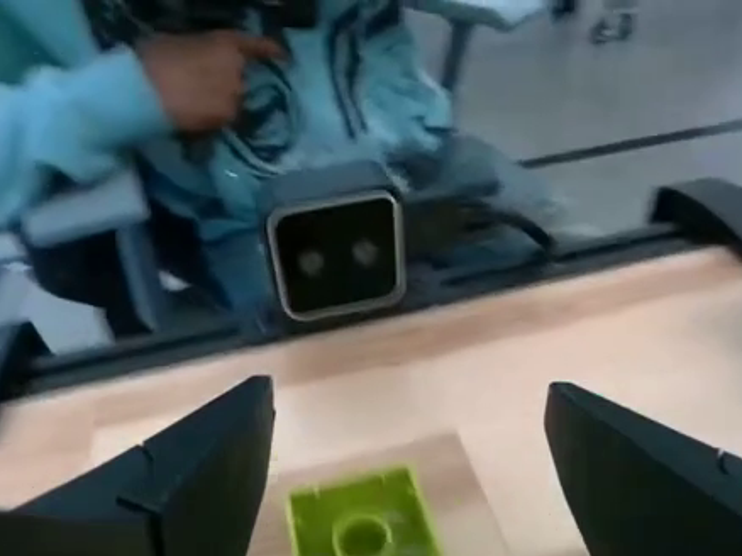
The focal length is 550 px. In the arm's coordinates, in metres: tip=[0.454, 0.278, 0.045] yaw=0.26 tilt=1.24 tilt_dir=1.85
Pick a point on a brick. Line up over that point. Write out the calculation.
Brick: at (363, 546)
Where the gripper would land: (410, 492)
Error right in the picture: about -0.011 m
Error up in the picture: about -0.011 m
Picture right, in the arm's axes = (cos(yaw), sin(yaw)) = (cos(0.26), sin(0.26)) = (0.966, 0.257)
Picture up, in the arm's axes = (-sin(yaw), cos(yaw)) = (-0.257, 0.966)
Move = error right * picture right + error up * picture up = -0.011 * (0.966, 0.257) + (-0.011) * (-0.257, 0.966) = (-0.008, -0.013) m
Goal = tip + move = (0.454, 0.278) + (-0.008, -0.013) = (0.446, 0.265) m
Distance to move = sqrt((-0.008)^2 + (-0.013)^2) = 0.015 m
Lined up before the move (within 0.02 m)? 0.015 < 0.02, so yes
